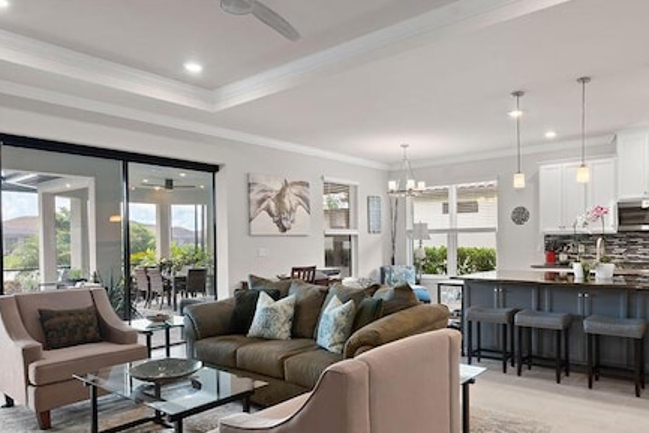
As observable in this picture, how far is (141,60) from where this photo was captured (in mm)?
4449

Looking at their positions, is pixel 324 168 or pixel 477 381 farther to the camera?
pixel 324 168

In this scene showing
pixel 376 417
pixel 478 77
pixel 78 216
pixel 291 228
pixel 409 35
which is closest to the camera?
pixel 376 417

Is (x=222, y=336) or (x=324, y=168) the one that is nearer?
(x=222, y=336)

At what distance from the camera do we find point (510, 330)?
4682mm

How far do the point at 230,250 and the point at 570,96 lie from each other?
177 inches

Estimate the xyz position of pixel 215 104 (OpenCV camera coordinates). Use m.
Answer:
(-1.17, -1.21, 5.36)

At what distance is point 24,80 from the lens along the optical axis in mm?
4448

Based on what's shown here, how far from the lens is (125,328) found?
4176mm

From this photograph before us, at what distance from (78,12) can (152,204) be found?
297cm

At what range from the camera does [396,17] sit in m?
3.49

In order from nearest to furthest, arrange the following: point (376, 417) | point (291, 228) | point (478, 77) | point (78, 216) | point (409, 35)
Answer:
point (376, 417) → point (409, 35) → point (478, 77) → point (78, 216) → point (291, 228)

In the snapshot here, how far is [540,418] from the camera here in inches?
126

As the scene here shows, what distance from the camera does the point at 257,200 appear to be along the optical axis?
6738mm

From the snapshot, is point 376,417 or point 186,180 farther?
point 186,180

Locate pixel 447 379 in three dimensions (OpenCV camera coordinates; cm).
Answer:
(54, 72, 196)

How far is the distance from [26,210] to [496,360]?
5.21 m

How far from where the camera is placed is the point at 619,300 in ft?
13.0

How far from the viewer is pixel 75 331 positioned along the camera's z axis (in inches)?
160

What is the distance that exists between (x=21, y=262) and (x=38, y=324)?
142 centimetres

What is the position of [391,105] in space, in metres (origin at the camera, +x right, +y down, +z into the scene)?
(0.76, -1.21, 5.19)

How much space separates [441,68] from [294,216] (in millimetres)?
3742

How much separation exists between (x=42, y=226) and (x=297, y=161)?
3431mm
